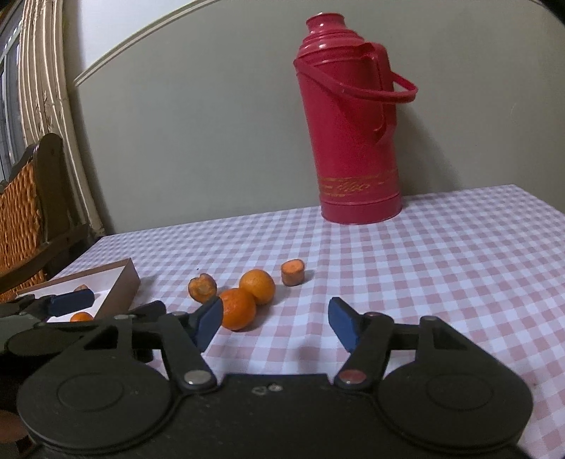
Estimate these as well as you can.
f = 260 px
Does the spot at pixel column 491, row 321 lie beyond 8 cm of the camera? Yes.
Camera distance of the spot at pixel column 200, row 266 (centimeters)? Around 39.9 cm.
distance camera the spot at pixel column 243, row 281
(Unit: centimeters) That's 26.6 cm.
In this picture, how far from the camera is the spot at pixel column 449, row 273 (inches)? It's about 9.6 in away.
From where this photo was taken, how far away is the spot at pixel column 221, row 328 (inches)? Estimated at 10.1 in.
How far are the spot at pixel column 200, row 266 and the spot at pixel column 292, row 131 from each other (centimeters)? roughly 32.8 cm
